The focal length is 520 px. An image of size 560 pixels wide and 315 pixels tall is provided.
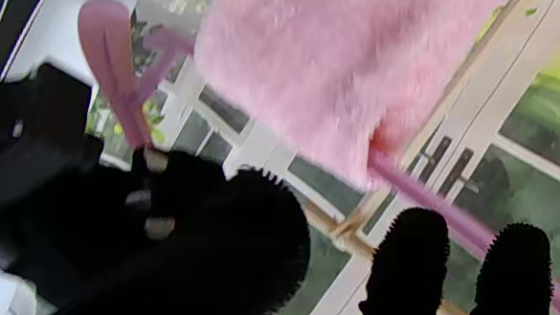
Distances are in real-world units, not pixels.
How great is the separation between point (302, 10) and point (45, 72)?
0.10 metres

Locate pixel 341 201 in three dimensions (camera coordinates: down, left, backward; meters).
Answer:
(0.066, -0.094, -0.789)

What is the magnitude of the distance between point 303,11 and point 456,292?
1.548ft

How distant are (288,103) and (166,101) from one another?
92.2 cm

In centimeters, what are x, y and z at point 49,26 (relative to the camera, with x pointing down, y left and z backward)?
(-23.5, 40.9, -113.3)

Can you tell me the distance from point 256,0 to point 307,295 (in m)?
0.60

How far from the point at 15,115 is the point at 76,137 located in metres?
0.02

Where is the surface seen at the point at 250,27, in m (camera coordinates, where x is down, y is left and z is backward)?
(-0.055, 0.010, -0.243)

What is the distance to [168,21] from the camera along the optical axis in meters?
1.09

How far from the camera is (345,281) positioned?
0.73 metres

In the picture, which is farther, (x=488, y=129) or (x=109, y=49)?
(x=488, y=129)

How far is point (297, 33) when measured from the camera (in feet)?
0.77

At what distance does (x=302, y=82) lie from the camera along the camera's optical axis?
240 mm

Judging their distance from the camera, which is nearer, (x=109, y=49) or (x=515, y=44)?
(x=109, y=49)

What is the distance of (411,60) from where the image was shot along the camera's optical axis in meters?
0.21

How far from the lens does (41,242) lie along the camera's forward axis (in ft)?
0.83

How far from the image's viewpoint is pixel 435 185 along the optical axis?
0.69 meters

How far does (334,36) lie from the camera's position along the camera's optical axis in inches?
9.02

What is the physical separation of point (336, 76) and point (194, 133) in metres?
0.84

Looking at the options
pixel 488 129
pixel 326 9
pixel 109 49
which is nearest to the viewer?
pixel 326 9

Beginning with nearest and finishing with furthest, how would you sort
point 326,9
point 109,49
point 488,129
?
point 326,9
point 109,49
point 488,129

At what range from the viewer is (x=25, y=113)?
8.39 inches
